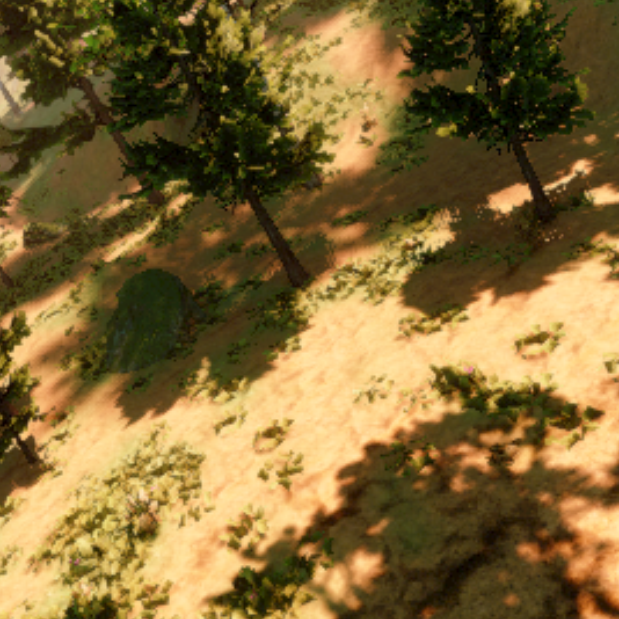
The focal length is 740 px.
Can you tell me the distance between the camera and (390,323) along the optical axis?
1512 centimetres

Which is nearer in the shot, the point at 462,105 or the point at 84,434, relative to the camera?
the point at 462,105

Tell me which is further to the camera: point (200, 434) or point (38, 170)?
point (38, 170)

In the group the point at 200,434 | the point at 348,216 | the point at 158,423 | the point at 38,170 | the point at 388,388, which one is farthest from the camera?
the point at 38,170

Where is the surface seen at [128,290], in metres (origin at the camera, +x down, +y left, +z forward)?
(-0.51, 4.83, 19.38)

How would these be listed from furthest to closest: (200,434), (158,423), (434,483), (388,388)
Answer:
(158,423) > (200,434) > (388,388) > (434,483)

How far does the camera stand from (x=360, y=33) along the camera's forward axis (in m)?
26.5

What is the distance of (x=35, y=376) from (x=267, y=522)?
10661 mm

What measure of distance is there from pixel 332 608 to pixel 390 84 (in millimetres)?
18374

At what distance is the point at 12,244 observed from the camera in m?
31.3

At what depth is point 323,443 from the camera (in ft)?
42.4

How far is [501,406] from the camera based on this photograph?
11953 millimetres

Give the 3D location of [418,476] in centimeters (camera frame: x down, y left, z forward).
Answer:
(222, -139, 1151)

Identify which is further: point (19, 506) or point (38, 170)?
point (38, 170)

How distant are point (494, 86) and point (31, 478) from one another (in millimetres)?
12325

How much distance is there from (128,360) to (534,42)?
37.2ft

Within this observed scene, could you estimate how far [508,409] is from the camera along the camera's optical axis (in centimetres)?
1178

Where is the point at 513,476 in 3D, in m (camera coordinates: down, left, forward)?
(2.02, -2.47, 10.84)

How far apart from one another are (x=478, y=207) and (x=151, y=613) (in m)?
11.0

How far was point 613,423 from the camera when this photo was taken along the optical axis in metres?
10.9

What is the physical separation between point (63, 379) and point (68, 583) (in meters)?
7.76

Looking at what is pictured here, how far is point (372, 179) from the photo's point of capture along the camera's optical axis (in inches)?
862

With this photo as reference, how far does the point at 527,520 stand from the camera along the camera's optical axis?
10187 mm
